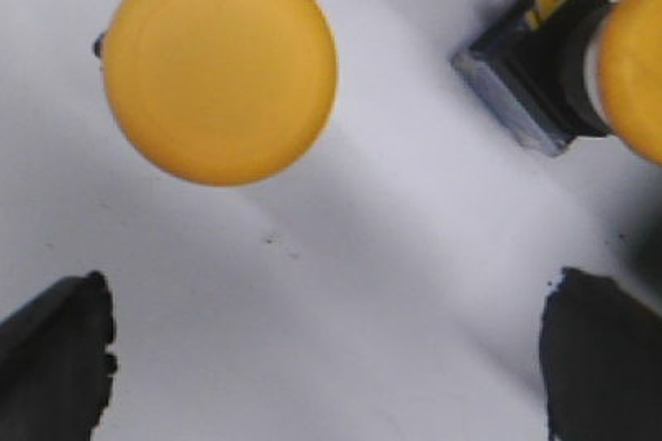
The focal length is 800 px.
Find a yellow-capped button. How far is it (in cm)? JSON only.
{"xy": [220, 64], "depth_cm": 12.9}
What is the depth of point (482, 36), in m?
0.20
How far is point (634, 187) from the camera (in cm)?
23.2
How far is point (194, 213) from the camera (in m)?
0.21
